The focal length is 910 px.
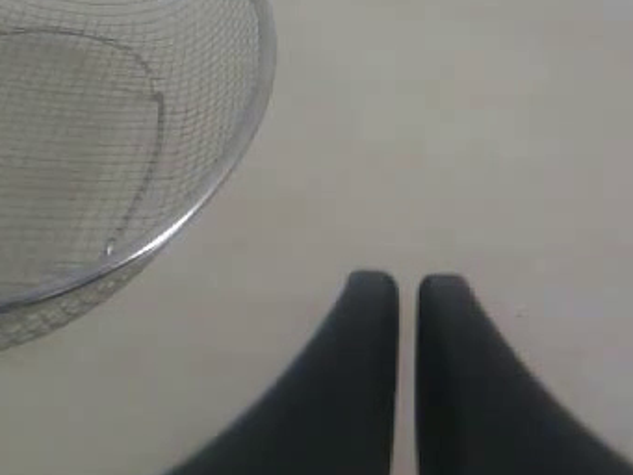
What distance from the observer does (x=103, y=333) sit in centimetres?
36.3

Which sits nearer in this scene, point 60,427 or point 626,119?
point 60,427

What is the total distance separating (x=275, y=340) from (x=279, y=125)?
0.477ft

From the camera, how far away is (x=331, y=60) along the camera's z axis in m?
0.53

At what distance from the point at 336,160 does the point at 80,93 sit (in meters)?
0.13

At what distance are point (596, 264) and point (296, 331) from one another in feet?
0.48

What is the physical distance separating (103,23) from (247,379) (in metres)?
0.26

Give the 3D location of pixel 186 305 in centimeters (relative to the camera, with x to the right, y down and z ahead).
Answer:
(-5.1, 2.6, 37.6)

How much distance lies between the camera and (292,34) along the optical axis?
1.795 feet

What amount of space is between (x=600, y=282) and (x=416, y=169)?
0.11 meters

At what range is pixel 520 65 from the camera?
0.55 meters

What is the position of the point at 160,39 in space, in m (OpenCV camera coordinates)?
(-0.085, -0.109, 0.506)

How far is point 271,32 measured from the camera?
1.356 ft

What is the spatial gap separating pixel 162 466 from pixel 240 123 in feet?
0.43

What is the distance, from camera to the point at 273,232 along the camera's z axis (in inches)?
16.21

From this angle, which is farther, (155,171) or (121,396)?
(155,171)

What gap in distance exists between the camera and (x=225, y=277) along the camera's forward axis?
0.39 meters

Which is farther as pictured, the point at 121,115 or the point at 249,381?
the point at 121,115

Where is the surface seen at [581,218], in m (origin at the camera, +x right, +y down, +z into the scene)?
(0.131, -0.009, 0.442)

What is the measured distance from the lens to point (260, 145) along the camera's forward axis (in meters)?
0.46

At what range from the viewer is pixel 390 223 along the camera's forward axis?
16.71 inches
